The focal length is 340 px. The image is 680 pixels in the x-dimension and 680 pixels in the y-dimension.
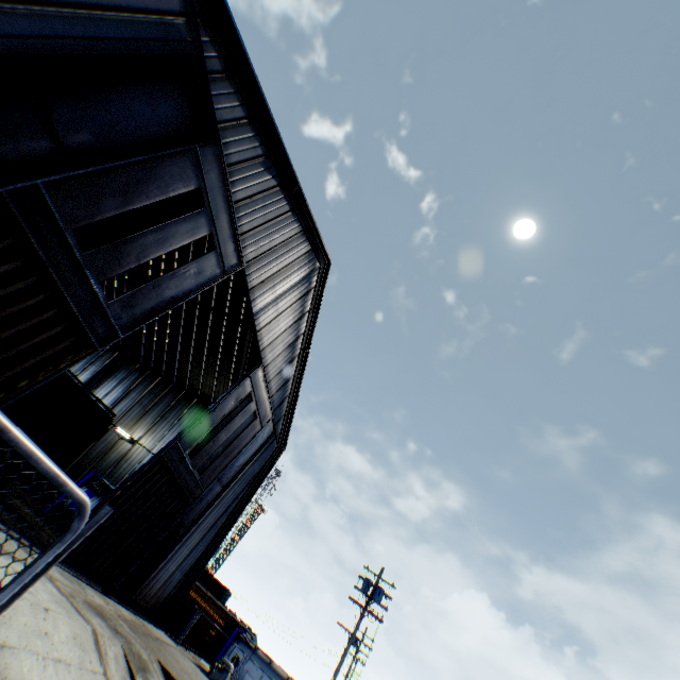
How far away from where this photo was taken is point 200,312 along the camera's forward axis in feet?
83.8

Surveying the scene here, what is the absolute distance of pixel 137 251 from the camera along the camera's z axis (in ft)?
33.3

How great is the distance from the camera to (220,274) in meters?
13.3

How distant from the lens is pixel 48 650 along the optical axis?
255 inches

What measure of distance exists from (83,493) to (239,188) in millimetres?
12830

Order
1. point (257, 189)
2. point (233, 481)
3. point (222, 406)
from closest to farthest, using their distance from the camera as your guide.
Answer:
1. point (257, 189)
2. point (222, 406)
3. point (233, 481)

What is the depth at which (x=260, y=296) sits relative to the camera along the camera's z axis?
52.9ft

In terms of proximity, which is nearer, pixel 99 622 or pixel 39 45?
pixel 39 45

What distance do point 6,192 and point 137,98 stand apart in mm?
4361

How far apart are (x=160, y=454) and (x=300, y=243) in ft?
37.5

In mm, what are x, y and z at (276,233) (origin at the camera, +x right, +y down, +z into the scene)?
(-2882, -4868, 15500)

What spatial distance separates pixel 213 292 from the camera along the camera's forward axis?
24641 millimetres

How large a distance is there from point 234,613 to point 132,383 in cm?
2658

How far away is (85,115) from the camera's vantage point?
849 centimetres

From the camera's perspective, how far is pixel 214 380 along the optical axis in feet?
84.4

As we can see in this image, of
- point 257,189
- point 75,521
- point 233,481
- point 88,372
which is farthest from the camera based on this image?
point 88,372

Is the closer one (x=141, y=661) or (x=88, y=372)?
(x=141, y=661)

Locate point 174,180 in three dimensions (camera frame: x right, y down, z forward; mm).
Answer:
(-5038, -4876, 10367)

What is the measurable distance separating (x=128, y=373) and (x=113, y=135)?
24823 millimetres

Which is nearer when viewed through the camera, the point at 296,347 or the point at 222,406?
the point at 222,406

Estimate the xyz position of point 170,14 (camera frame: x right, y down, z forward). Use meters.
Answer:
(-4.43, -8.52, 8.89)

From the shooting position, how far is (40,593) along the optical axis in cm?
760

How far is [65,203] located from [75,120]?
6.90 feet
